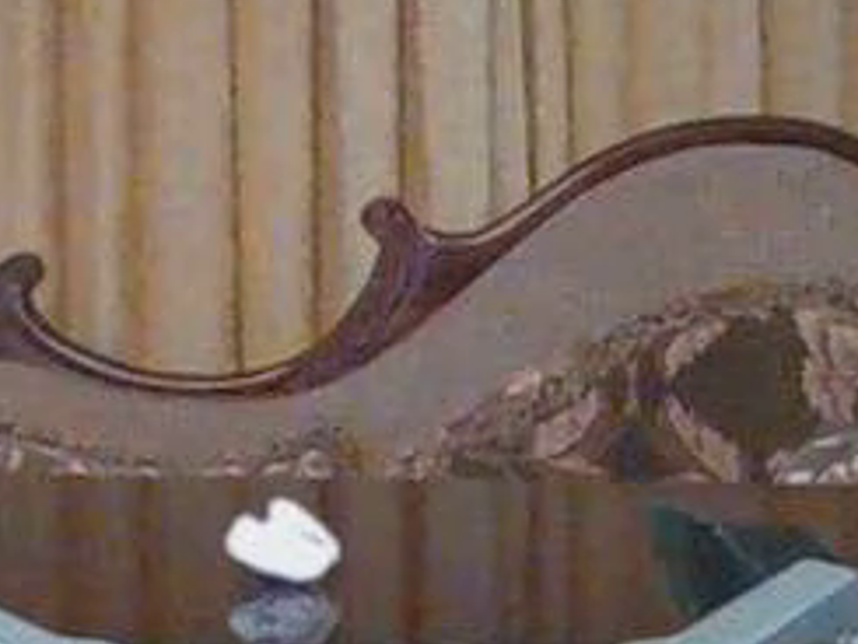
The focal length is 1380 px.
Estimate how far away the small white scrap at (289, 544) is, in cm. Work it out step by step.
Real size ~ 4.8 cm
Edge pixels: (237, 518), (331, 565)
Apparent size = sqrt((331 - 237)**2 + (565 - 518)**2) = 105 px
Distance = focal length * real size / apparent size = 1380 * 4.8 / 105 = 63.1 cm
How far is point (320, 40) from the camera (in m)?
2.55
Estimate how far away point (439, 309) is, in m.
2.01
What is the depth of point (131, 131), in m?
2.60
